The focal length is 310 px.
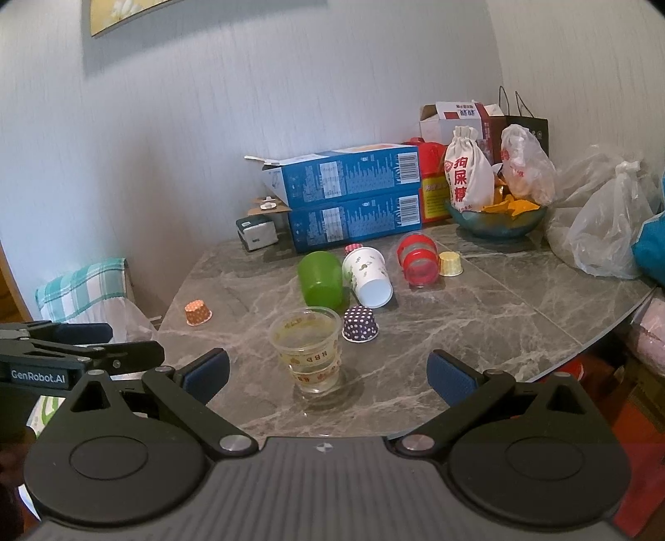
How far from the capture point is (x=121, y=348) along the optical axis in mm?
145

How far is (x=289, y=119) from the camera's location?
0.823 m

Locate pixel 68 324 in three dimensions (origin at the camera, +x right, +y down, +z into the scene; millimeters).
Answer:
(-220, 44, 187)

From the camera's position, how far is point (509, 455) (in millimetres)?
45

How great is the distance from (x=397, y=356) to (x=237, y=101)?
2.631 ft

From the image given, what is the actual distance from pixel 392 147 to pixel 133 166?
747mm

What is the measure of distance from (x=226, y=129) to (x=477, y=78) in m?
0.866

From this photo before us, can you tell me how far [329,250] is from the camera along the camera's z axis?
712mm

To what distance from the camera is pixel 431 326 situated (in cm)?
39.2

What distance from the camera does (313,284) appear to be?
0.450 meters

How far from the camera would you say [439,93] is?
2.840ft

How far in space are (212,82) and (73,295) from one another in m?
0.806

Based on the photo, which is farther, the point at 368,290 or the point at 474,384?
the point at 368,290

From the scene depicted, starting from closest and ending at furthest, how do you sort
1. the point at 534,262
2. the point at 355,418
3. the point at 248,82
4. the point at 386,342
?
the point at 355,418 < the point at 386,342 < the point at 534,262 < the point at 248,82

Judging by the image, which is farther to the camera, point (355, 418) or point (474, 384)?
point (355, 418)

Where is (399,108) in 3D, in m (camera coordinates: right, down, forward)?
(0.210, -0.509, 0.867)

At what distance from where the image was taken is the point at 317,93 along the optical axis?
807 mm

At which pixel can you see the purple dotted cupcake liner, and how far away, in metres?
[361,324], 0.388 metres
